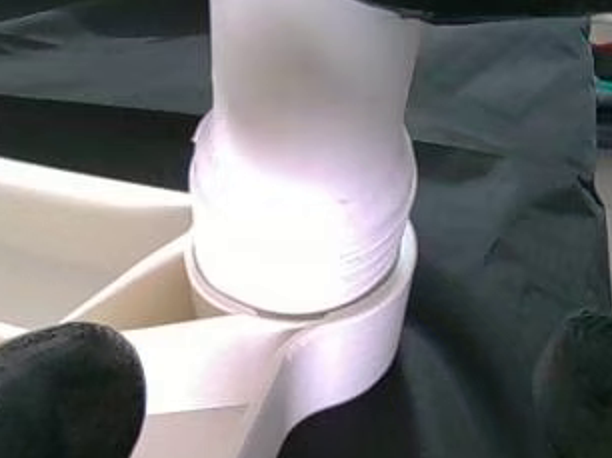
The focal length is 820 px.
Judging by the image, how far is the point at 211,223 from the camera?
183 millimetres

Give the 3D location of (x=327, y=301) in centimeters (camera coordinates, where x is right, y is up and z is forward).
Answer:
(0.5, -1.7, 18.5)

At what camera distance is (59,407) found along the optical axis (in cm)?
7.7

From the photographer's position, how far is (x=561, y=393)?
0.094m

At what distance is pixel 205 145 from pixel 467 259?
0.102 metres

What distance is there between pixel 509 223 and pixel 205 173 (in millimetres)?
117

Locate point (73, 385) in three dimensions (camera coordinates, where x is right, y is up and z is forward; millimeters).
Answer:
(-24, -16, 80)

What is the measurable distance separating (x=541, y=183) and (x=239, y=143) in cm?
13.8

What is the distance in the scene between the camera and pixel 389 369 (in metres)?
0.218

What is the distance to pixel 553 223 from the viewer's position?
10.24 inches

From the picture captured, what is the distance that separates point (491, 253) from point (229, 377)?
0.098 metres

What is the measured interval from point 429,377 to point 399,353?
0.011 m

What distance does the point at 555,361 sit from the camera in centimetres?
9.7

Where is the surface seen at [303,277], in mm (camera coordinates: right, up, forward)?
(-1, -11, 182)

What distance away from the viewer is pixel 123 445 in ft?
0.302

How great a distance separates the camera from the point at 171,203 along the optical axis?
219mm

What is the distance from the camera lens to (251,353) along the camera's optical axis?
19.0cm
